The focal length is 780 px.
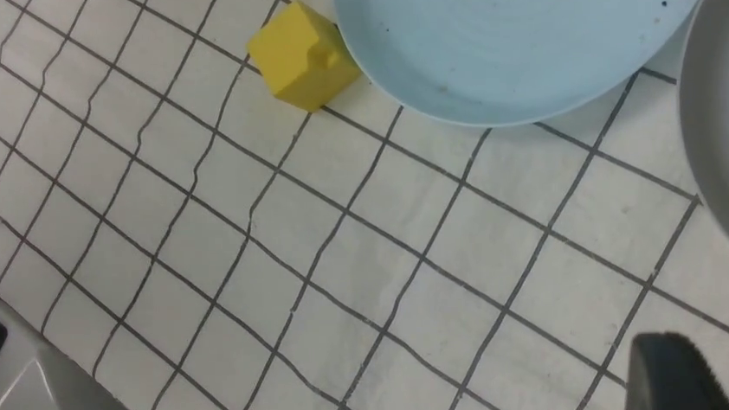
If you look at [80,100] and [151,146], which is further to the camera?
[80,100]

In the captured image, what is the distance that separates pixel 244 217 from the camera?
423 millimetres

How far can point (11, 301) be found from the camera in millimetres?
500

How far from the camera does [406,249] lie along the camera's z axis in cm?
37.2

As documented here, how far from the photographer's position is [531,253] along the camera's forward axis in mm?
341

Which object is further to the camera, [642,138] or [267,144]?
[267,144]

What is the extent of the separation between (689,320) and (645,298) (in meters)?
0.019

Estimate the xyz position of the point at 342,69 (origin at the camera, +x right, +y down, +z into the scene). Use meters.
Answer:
(-0.011, -0.067, 0.392)

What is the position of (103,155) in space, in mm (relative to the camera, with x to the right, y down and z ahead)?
(-154, -30, 484)

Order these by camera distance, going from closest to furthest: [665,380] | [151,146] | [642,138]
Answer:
[665,380], [642,138], [151,146]

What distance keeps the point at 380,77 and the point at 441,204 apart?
2.69 inches

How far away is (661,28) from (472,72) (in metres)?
0.088

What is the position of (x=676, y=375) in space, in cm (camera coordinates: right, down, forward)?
(3.9, 2.1, 9.5)

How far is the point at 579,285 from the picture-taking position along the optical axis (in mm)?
327

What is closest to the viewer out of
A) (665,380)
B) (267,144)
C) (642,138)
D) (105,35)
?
(665,380)

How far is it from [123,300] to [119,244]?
0.107 feet

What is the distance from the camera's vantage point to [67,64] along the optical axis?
513mm

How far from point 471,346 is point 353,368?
0.061 metres

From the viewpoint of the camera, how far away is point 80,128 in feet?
1.632

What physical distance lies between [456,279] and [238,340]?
0.414ft

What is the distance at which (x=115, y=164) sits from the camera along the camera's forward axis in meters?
0.477

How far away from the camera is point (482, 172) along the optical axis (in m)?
0.359

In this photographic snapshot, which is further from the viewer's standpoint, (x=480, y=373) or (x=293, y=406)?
(x=293, y=406)
